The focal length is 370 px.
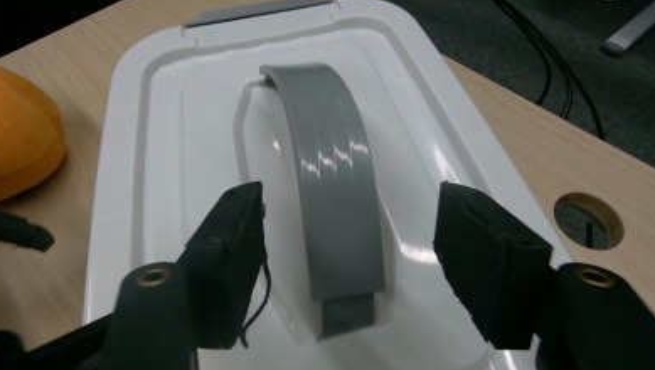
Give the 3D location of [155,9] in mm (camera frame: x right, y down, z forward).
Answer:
(-213, -218, 445)

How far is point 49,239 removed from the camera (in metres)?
0.23

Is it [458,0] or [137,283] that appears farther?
[458,0]

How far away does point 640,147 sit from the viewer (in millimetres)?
1115

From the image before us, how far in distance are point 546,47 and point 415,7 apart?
1.710ft

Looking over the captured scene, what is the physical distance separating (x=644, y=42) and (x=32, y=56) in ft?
5.94

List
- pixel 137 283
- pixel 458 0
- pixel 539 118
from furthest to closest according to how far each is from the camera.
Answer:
1. pixel 458 0
2. pixel 539 118
3. pixel 137 283

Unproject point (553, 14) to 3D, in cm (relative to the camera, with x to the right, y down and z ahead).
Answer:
(89.5, -67.8, 146.1)

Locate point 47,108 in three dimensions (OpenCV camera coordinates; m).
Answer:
(-0.223, -0.061, 0.285)

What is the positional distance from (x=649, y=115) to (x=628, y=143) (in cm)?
15.5

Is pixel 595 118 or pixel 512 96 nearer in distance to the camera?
pixel 512 96

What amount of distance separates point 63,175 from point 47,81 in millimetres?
138

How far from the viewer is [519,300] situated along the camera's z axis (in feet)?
0.24

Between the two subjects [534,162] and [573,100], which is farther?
[573,100]

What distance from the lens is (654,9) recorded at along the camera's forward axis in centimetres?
139.5

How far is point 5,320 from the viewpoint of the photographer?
0.25 m

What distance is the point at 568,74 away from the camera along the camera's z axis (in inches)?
50.24

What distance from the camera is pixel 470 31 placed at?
1414 millimetres

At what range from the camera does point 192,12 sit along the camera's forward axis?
0.44 metres

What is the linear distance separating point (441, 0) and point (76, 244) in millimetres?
1631

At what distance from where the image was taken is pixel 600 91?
4.057ft

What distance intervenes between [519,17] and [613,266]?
4.874ft

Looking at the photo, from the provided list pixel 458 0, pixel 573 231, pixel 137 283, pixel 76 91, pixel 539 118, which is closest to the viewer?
pixel 137 283
